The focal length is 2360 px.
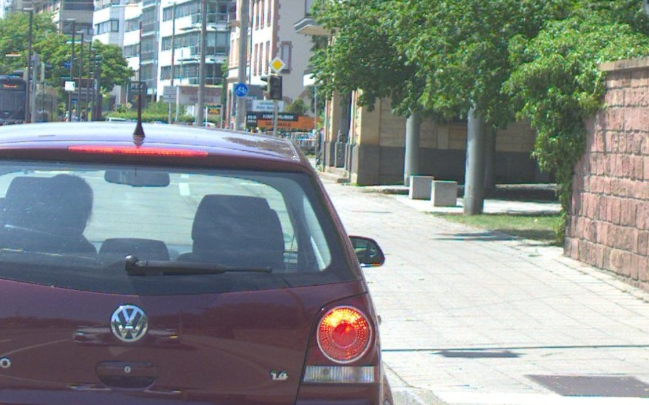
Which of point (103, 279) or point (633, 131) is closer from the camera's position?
point (103, 279)

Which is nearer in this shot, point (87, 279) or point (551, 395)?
point (87, 279)

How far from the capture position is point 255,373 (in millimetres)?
6739

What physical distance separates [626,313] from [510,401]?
6857 mm

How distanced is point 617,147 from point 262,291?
17.1m

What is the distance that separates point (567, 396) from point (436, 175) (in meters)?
37.9

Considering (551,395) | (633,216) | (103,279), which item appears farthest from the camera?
(633,216)

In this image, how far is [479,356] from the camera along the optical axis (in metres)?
15.8

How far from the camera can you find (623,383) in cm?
1386

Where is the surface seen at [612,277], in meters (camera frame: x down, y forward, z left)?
(0.70, 22.53, -2.71)

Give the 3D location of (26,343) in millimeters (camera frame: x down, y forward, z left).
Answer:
(400, 6717, 850)

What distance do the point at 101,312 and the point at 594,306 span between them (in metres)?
13.3

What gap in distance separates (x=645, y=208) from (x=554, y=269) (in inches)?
61.0

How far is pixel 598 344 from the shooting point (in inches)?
653

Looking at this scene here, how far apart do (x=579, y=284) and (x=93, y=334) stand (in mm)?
15359

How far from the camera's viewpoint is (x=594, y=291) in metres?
21.1

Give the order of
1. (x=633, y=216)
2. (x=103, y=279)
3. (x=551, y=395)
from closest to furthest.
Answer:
(x=103, y=279) → (x=551, y=395) → (x=633, y=216)

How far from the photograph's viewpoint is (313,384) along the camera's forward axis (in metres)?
6.81

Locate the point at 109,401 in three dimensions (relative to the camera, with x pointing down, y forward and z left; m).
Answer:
(0.57, 6.74, 0.61)

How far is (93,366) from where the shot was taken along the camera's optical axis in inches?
264

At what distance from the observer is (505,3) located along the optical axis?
141 ft

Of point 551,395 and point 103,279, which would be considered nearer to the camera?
point 103,279

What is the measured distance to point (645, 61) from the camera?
23401 mm
